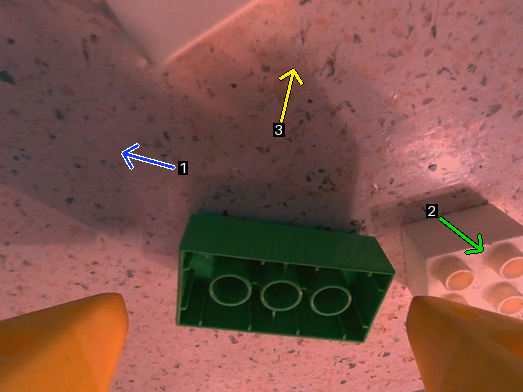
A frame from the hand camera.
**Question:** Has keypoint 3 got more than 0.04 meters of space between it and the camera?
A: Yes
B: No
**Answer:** A

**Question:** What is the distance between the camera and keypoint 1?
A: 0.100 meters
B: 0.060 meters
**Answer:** A

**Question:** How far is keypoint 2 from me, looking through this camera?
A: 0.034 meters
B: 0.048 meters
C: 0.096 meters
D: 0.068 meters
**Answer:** C

